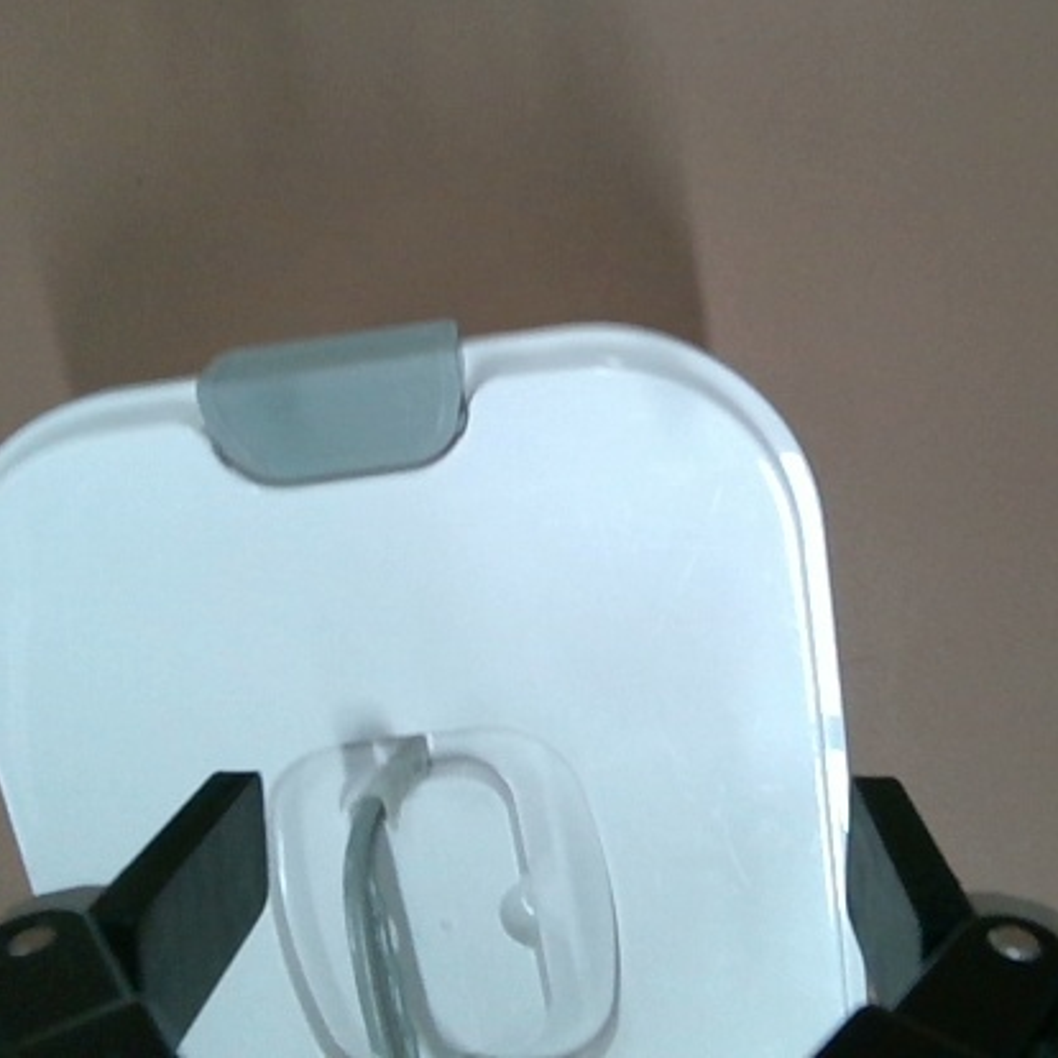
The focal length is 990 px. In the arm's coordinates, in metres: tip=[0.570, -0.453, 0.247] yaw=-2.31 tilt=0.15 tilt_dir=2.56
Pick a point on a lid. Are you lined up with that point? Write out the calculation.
Lid: pixel (512, 637)
Spot straight below the gripper: (570, 603)
Offset right in the image ≈ -0.016 m
Offset up in the image ≈ -0.011 m
Image right, in the arm's axes = (cos(yaw), sin(yaw)) = (cos(-2.31), sin(-2.31)) = (-0.674, -0.739)
Image up, in the arm's axes = (-sin(yaw), cos(yaw)) = (0.739, -0.674)
Move = offset right * image right + offset up * image up = -0.016 * (-0.674, -0.739) + (-0.011) * (0.739, -0.674) = (0.003, 0.019) m
Target = tip + move = (0.570, -0.453) + (0.003, 0.019) = (0.573, -0.434) m
Distance to move = sqrt(0.003^2 + 0.019^2) = 0.019 m
Lined up (within 0.02 m)? 0.019 < 0.02, so yes
